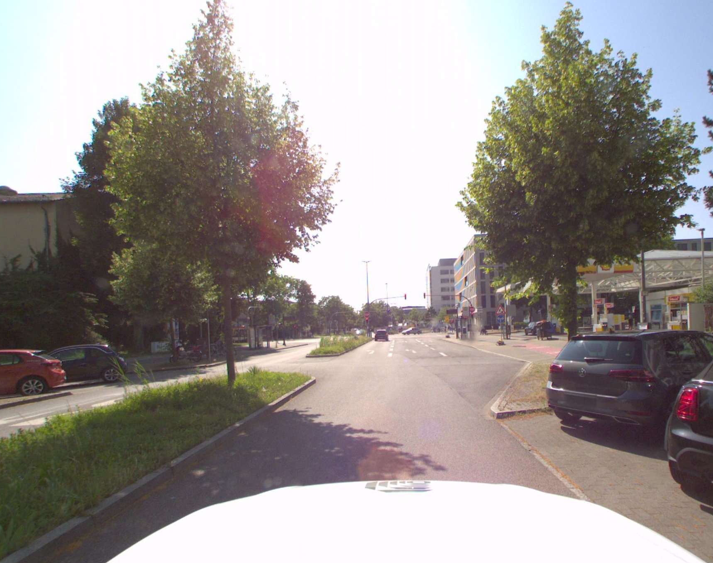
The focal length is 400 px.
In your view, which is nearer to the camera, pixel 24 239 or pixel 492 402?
pixel 492 402

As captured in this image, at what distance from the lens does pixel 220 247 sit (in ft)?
26.5

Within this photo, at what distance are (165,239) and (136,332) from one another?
3033 cm

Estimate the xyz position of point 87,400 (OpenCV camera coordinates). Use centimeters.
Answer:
(-680, 305, 1066)

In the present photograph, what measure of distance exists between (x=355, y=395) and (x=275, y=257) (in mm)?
3855

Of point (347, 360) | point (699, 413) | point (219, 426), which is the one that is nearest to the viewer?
point (699, 413)

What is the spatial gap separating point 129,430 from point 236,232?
14.1 ft

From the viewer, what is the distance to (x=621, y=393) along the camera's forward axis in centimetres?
463

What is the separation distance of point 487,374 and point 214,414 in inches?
337

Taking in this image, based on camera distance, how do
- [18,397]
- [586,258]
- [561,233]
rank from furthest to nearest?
[18,397]
[586,258]
[561,233]

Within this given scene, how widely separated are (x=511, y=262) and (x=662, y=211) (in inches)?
122

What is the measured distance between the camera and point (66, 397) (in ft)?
38.3

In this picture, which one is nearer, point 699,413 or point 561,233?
point 699,413

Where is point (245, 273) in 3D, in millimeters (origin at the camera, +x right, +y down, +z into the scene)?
(-2622, -139, 10064)

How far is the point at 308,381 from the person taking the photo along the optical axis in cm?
1091

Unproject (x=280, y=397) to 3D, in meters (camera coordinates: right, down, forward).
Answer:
(-1.57, 2.43, 8.45)

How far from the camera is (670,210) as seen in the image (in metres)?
7.39

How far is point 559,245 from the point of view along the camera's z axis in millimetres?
7860

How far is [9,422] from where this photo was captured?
8.22 metres

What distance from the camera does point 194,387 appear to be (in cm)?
827

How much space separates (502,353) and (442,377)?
1169 cm

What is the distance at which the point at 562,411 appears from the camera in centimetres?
579

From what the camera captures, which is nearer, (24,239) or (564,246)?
(564,246)
